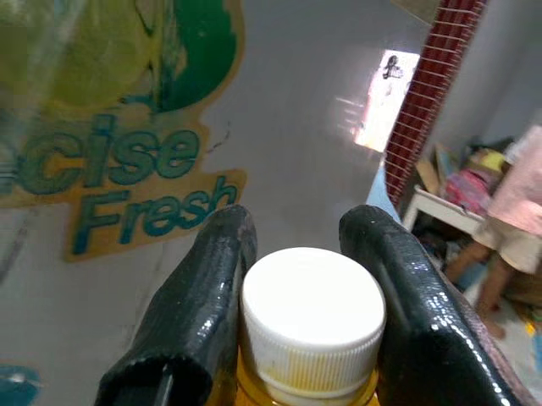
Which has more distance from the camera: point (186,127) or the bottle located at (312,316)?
Farther: point (186,127)

